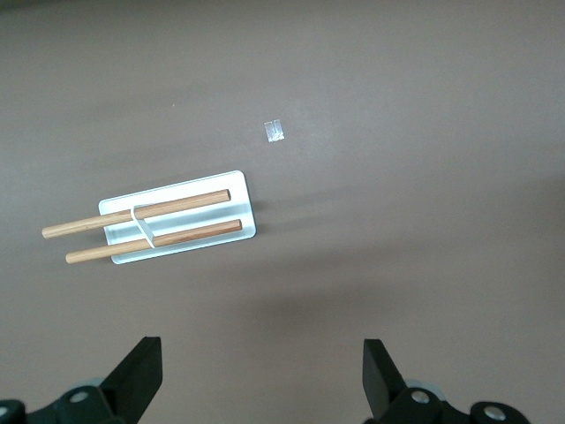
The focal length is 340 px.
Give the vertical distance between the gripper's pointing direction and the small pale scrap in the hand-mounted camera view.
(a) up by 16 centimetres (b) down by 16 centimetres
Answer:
(a)
